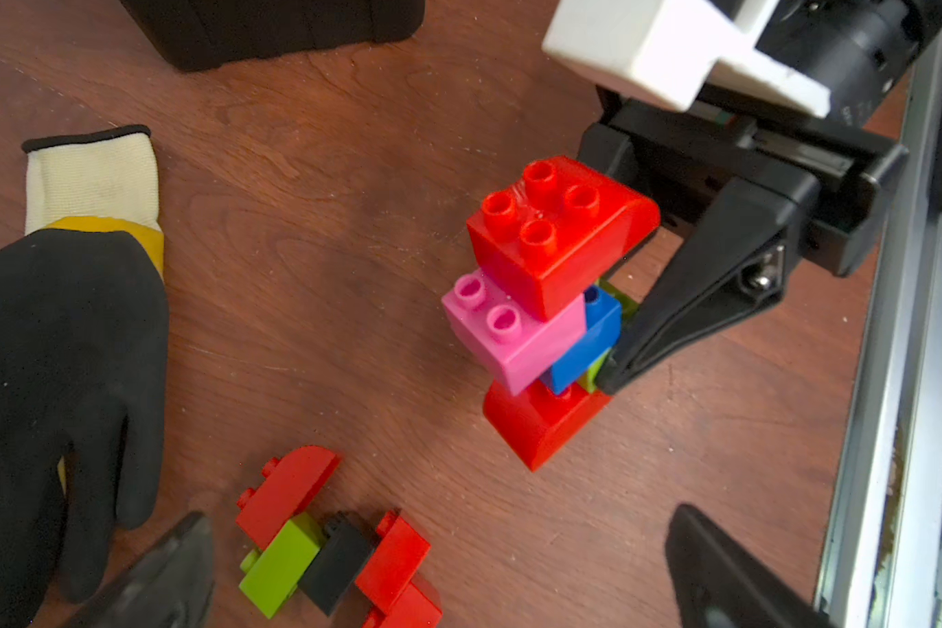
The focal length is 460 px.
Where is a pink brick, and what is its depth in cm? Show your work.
Position in the image: (517, 344)
Opposite edges: (479, 270), (558, 358)
Span in pixels = sqrt((558 - 479)^2 + (358 - 270)^2) = 118 px
True span ≈ 3.1 cm
Depth = focal length * true span / span in pixels = 460 * 3.1 / 118 = 12.1 cm
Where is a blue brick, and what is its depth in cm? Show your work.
Position in the image: (599, 304)
Opposite edges: (561, 393), (611, 296)
Span in pixels = sqrt((611 - 561)^2 + (393 - 296)^2) = 109 px
True span ≈ 3.2 cm
Depth = focal length * true span / span in pixels = 460 * 3.2 / 109 = 13.5 cm
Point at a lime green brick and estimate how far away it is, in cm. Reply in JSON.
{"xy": [274, 570], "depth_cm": 20.1}
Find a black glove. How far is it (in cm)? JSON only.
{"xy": [50, 315], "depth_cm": 25.2}
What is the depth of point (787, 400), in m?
0.267
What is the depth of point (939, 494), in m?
0.252
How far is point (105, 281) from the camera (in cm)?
25.8
